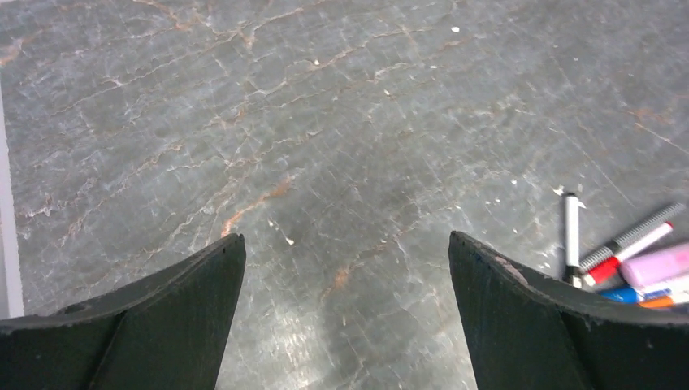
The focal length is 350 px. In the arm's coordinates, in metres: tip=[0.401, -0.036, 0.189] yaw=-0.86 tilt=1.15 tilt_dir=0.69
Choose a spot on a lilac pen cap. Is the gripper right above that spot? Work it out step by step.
Lilac pen cap: pixel (654, 267)
Spot straight below the gripper: (341, 266)
Error right in the image ~ 0.284 m
Error up in the image ~ -0.004 m
Image right, in the arm's axes = (cos(yaw), sin(yaw)) = (cos(-0.86), sin(-0.86)) = (0.652, -0.758)
Image up, in the arm's axes = (-sin(yaw), cos(yaw)) = (0.758, 0.652)
Move = error right * image right + error up * image up = 0.284 * (0.652, -0.758) + (-0.004) * (0.758, 0.652) = (0.182, -0.218) m
New position = tip + move = (0.401, -0.036) + (0.182, -0.218) = (0.583, -0.254) m
Distance to move = sqrt(0.182**2 + (-0.218)**2) = 0.284 m
Lined up (within 0.02 m)? 0.284 >= 0.02, so no
